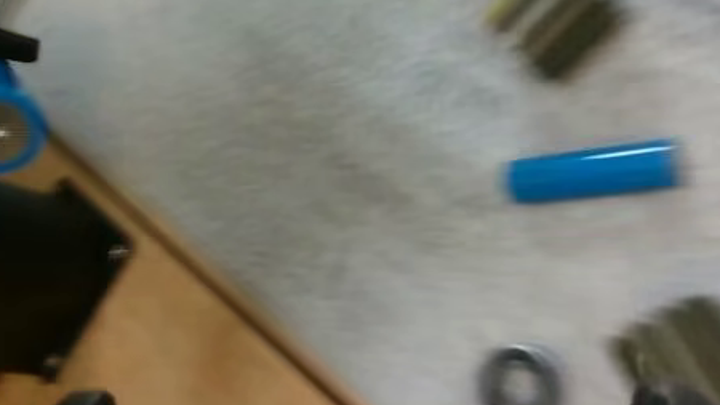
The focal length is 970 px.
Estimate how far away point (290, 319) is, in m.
0.450
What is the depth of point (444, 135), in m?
0.430
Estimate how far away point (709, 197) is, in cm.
35.9
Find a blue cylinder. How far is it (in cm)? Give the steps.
Position in the image: (640, 167)
Edge pixels: (508, 184), (678, 161)
Size in the image = √((678 - 508)² + (184 - 161)²) = 172 px
True size ≈ 6.4 cm
Distance from the camera = focal length · true size / size in the image = 970 · 6.4 / 172 = 36.1 cm
